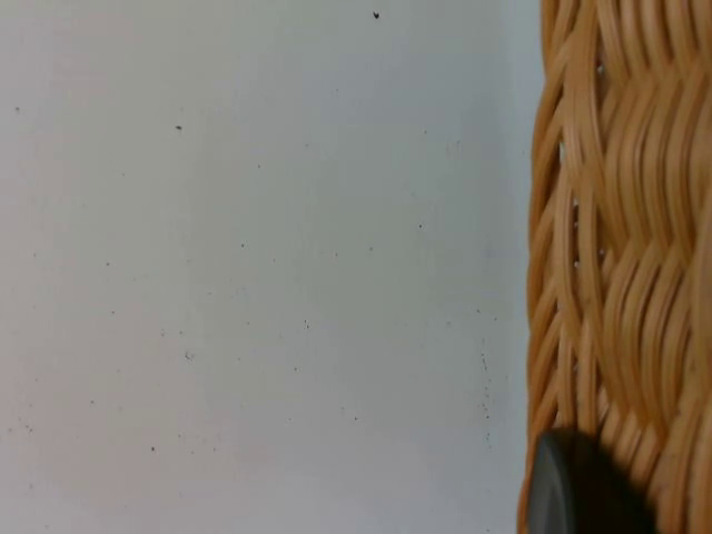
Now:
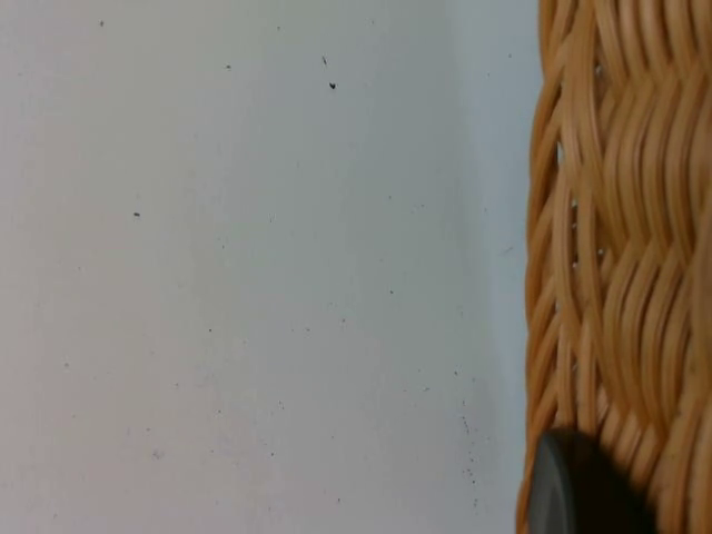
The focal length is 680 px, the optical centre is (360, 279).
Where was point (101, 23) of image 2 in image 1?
out of view
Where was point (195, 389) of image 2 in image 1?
[220, 303]
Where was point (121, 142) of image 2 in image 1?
[163, 63]
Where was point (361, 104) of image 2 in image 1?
[396, 42]
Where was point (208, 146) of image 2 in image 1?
[245, 72]
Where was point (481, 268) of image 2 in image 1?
[505, 214]
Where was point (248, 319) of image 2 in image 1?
[274, 243]
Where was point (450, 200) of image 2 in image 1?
[478, 145]
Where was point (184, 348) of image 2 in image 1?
[212, 264]
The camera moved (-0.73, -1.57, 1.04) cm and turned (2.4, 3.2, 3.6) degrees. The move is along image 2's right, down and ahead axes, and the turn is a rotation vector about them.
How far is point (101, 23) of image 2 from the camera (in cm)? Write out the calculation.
In image 1: out of view, so can't triangulate
Estimated depth ≈ 23.5 cm
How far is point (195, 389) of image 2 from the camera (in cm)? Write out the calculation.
In image 1: (220, 303)
Lens distortion: small
Corrected for the turn = (220, 303) rotated by (-2.4, -3.2, -3.6) degrees = (182, 342)
Parallax in y = 342 - 389 = -47 px
Pixels from centre = 342 - 279 = 63 px
Depth = (focal length × move down - pixels from centre × move ahead) / parallax = (680 × (-1.57) - 63 × 1.04) / (-47) = (-1067.6 - 65.52) / (-47) = -1133.12 / (-47) = 24.1 cm
